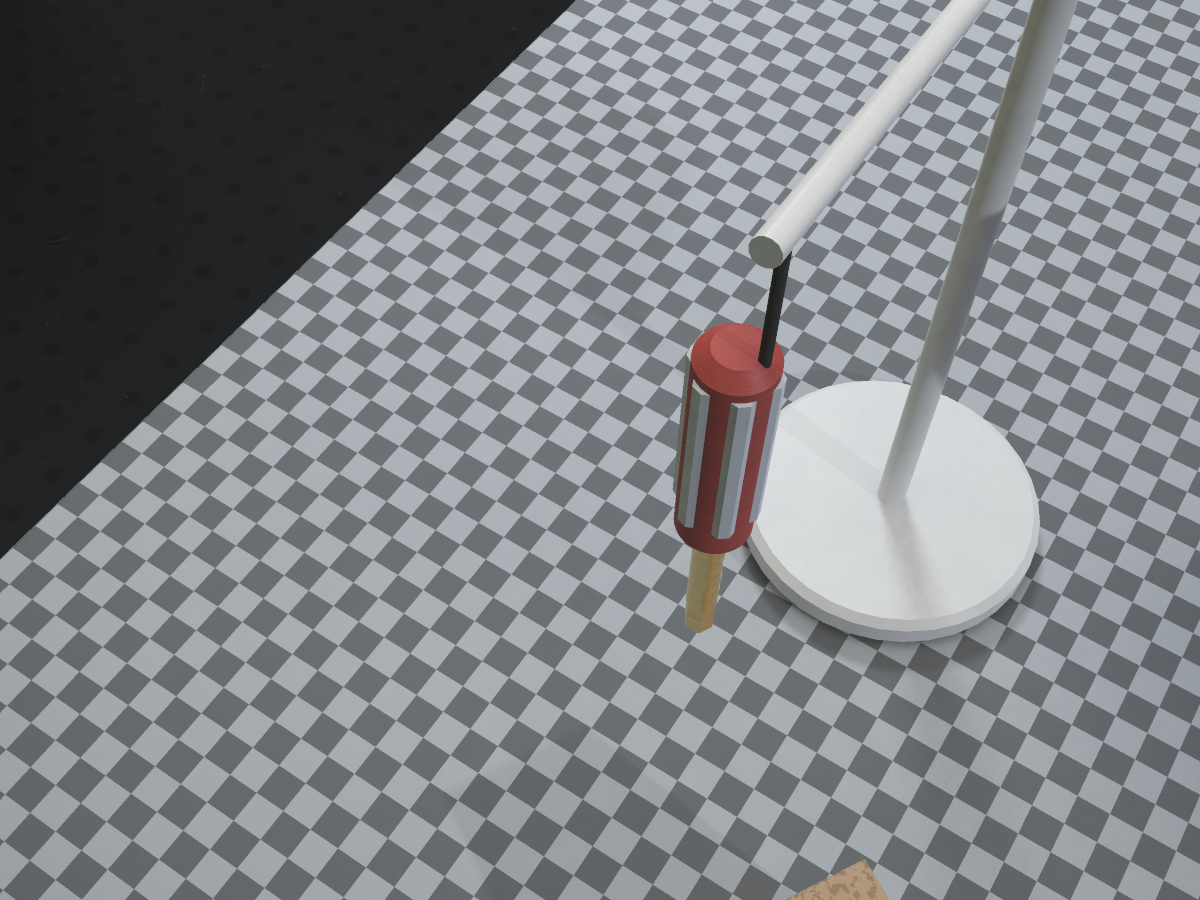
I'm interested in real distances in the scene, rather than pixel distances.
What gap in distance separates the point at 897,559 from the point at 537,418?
0.15 meters

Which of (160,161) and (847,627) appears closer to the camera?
(847,627)

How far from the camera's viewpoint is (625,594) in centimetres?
53.0

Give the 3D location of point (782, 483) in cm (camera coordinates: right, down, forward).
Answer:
(6.8, 1.3, 54.2)

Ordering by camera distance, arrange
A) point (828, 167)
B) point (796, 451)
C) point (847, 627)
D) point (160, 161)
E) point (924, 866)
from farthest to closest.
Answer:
point (160, 161) > point (796, 451) > point (847, 627) > point (924, 866) > point (828, 167)

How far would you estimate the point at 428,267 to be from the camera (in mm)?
619

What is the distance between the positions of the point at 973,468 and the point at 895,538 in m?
0.05

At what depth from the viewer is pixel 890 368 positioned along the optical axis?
23.30 inches

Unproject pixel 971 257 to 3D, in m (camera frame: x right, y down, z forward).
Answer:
(0.109, -0.057, 0.425)

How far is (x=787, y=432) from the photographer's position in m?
0.56

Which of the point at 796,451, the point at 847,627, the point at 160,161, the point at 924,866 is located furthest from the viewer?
the point at 160,161

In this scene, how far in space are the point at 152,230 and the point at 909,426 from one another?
1.35 metres

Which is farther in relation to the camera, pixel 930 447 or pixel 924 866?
pixel 930 447

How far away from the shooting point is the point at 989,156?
39.6 cm

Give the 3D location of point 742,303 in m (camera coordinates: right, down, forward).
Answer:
(0.060, -0.062, 0.610)

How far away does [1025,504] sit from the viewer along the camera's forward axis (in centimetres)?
53.8

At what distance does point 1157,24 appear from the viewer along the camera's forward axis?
71.8 cm

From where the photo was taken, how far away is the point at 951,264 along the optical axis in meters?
0.43

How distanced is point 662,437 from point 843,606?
10.4 cm

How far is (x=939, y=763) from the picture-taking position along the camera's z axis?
0.49 m

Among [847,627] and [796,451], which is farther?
[796,451]

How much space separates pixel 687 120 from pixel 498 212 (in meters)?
0.10

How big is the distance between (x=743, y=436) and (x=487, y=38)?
5.647ft
